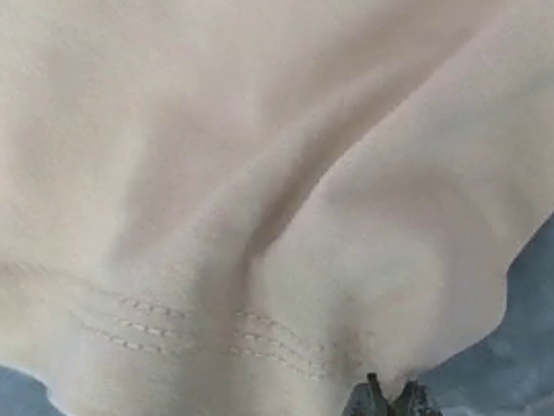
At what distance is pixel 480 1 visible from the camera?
0.143 meters

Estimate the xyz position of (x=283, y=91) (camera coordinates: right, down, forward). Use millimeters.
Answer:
(2, -21, 155)

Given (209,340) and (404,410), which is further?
(209,340)

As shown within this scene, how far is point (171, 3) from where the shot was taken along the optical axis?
15.8 centimetres

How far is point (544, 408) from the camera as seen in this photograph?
155 millimetres

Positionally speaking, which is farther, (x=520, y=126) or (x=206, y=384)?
(x=206, y=384)

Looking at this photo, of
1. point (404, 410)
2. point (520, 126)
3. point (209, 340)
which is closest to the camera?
point (404, 410)

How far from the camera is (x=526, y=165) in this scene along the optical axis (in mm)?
147

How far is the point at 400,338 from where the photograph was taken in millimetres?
152

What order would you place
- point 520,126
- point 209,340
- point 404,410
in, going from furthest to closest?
point 209,340, point 520,126, point 404,410

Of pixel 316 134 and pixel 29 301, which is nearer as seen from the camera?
pixel 316 134

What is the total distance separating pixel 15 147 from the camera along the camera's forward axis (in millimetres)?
170

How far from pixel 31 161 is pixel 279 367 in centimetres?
6.4

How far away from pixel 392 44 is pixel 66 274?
0.081 m

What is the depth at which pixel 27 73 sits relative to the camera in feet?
0.548

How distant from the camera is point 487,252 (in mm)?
148

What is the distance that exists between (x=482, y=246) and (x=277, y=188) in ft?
0.133

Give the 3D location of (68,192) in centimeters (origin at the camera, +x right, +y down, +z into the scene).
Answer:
(-4.1, -0.3, 16.9)

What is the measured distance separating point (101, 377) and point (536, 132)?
0.323ft

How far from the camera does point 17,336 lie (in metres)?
0.179

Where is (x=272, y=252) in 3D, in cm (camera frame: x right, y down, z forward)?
(0.0, 0.9, 15.8)

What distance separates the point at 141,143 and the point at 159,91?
1.1 cm

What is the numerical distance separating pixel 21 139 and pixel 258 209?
0.050 meters
